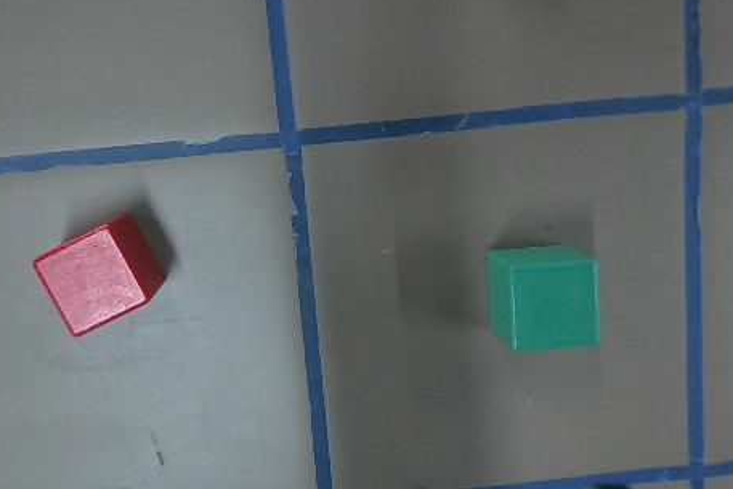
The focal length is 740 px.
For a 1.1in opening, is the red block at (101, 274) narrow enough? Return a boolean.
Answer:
false
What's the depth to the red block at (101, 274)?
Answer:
0.397m
